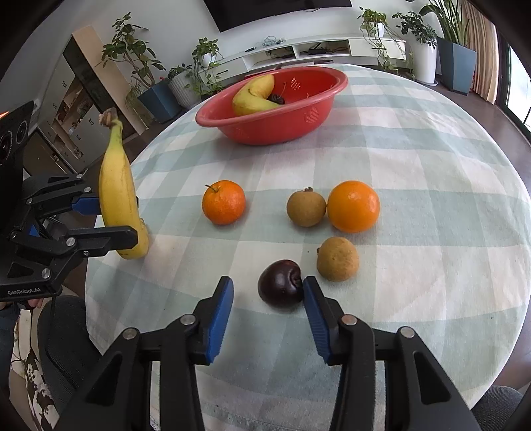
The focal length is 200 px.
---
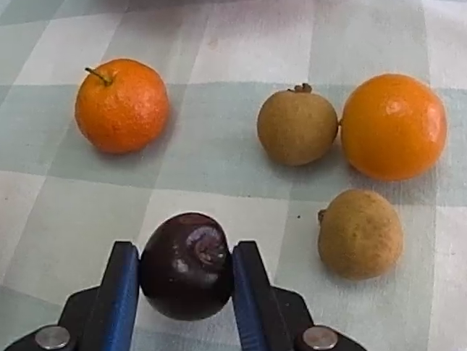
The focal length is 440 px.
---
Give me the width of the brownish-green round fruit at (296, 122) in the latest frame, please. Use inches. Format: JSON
{"answer_in": 1.1}

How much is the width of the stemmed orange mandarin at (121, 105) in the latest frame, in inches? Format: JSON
{"answer_in": 1.5}

